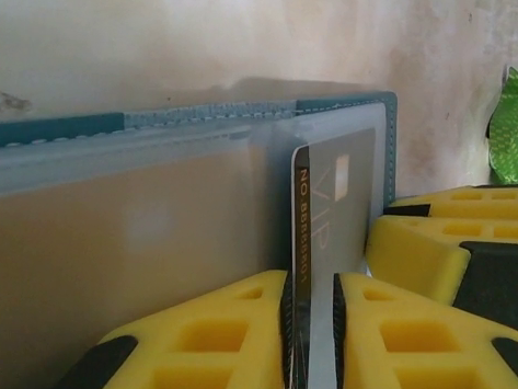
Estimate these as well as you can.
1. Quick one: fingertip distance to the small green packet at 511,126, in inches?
Estimated at 7.7 in.
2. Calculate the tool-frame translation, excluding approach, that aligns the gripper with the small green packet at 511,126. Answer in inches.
Move the gripper 4.5 in right and 1.3 in down.
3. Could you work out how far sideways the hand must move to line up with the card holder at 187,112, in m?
It's 0.026 m left.
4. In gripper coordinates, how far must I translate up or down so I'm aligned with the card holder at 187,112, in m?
The up/down move of the end effector in its own frame that lines it up with the card holder at 187,112 is 0.038 m up.
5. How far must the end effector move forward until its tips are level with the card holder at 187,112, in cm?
About 1.1 cm.
